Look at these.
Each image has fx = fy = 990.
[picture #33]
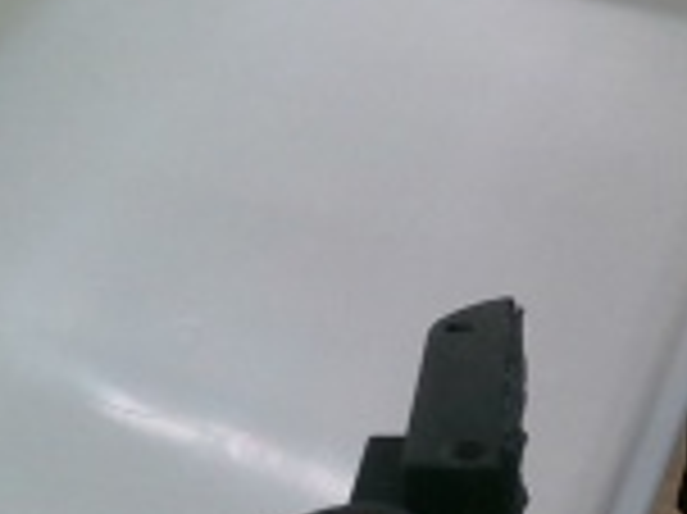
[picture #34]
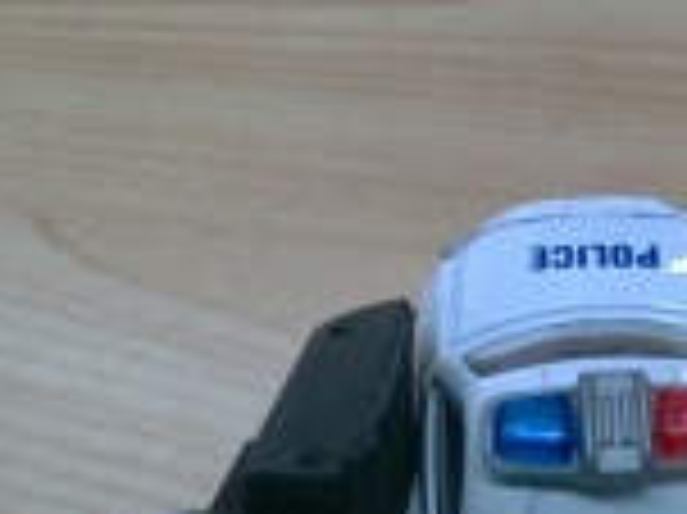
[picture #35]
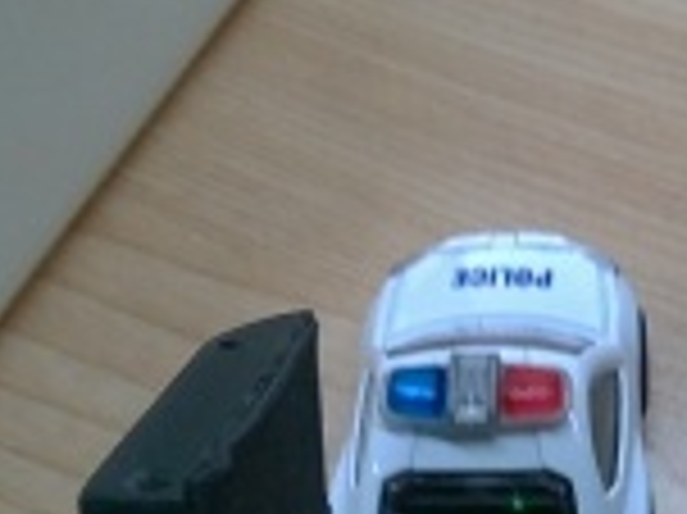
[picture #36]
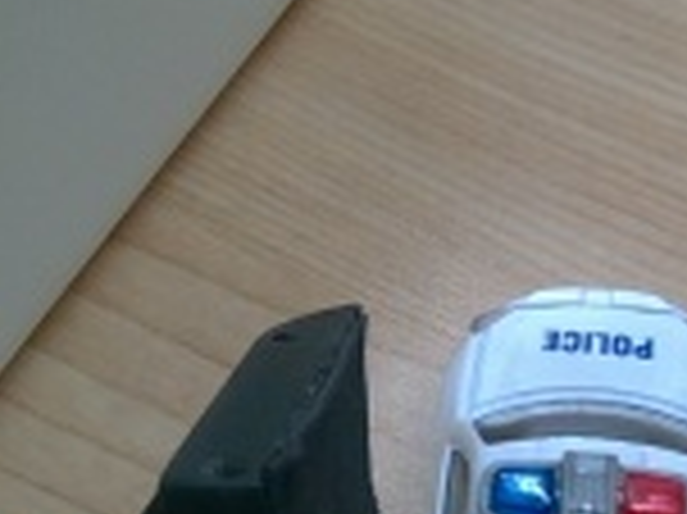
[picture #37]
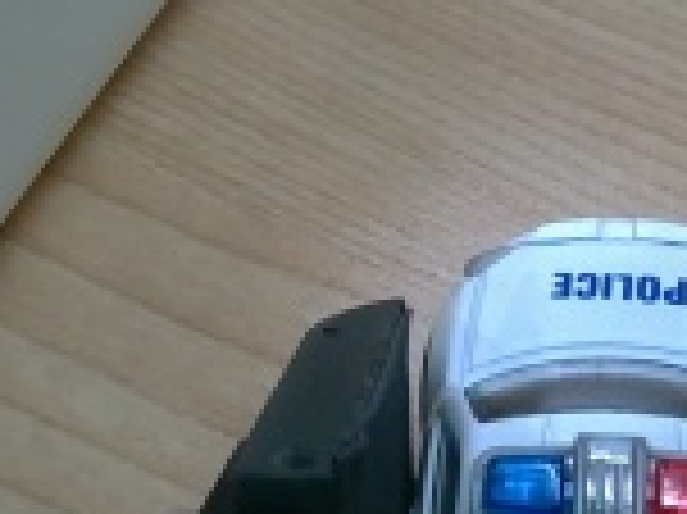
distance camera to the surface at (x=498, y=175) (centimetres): 13
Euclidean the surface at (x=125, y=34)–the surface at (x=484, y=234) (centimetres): 6
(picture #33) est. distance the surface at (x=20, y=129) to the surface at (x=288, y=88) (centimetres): 6
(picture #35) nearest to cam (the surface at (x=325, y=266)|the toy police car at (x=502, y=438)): toy police car at (x=502, y=438)
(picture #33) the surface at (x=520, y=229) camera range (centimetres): 20
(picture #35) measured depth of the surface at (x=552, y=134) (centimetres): 17
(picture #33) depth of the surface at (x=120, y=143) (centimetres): 24
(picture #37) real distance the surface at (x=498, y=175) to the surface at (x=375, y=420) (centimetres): 6
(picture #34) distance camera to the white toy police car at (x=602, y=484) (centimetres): 8
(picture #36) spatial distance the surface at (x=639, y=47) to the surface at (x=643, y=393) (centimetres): 9
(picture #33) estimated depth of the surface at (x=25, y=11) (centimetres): 27
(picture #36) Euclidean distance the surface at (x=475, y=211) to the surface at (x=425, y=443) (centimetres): 4
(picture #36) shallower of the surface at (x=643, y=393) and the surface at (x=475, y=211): surface at (x=643, y=393)
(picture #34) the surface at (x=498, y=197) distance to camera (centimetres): 14
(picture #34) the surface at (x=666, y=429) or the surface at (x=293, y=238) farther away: surface at (x=293, y=238)
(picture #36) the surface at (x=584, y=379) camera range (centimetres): 9
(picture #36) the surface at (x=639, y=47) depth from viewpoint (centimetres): 17
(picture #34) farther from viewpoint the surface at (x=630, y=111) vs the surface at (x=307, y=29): surface at (x=307, y=29)
